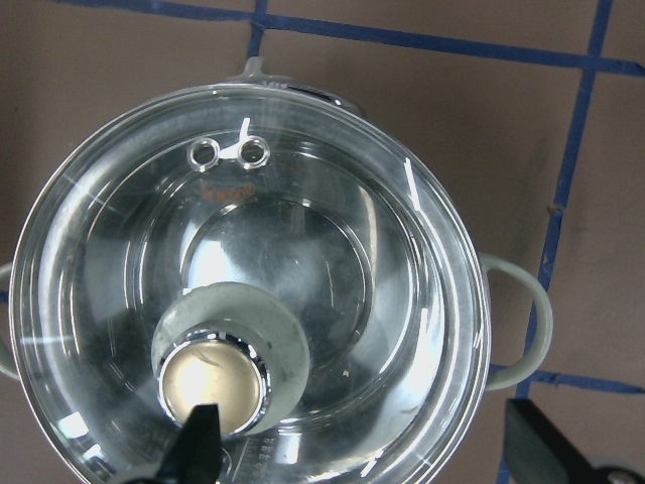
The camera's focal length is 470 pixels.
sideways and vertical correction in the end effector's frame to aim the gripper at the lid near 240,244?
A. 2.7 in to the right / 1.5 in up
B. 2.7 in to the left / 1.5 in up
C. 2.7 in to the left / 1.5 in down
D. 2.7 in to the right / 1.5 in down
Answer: B
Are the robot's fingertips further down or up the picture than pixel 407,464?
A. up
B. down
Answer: A
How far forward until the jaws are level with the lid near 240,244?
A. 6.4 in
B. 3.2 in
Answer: A
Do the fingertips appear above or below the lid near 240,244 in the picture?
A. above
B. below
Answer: B
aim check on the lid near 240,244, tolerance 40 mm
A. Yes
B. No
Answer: B
